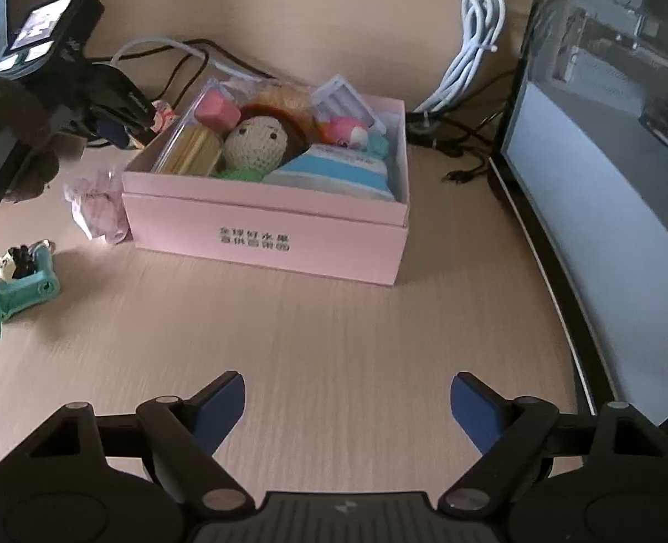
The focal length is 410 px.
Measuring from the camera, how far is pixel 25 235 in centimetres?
29.9

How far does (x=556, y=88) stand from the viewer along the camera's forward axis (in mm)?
343

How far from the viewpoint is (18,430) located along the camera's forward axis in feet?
0.589

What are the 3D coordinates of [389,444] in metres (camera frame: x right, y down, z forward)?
(0.030, 0.093, 0.208)

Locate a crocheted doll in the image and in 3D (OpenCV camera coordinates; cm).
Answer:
(257, 139), at (-6.0, -10.4, 31.1)

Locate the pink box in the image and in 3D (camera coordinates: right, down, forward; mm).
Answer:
(262, 228), at (-47, -29, 269)

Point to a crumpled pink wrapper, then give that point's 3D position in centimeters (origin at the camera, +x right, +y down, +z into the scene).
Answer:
(96, 205), at (-18.3, -5.1, 27.9)

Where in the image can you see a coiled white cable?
(472, 56)

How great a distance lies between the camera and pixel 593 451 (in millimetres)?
62

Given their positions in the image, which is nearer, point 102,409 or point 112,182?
point 102,409

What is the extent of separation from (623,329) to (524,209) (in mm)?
164

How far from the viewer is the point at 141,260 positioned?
29.0cm

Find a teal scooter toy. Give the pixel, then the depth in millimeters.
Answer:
(16, 288), 227 millimeters

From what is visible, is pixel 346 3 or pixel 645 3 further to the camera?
pixel 346 3

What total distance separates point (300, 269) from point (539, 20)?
0.317 m

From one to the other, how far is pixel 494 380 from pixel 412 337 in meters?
0.061

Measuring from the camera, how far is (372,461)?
200 mm

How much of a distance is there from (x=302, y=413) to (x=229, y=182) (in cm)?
14.6

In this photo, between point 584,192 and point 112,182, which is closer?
point 584,192

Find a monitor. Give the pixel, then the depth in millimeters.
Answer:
(644,183), 197 millimeters

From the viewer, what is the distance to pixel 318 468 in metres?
0.196

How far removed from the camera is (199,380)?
0.225 metres

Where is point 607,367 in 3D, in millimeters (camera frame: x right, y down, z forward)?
(164, 57, 204)
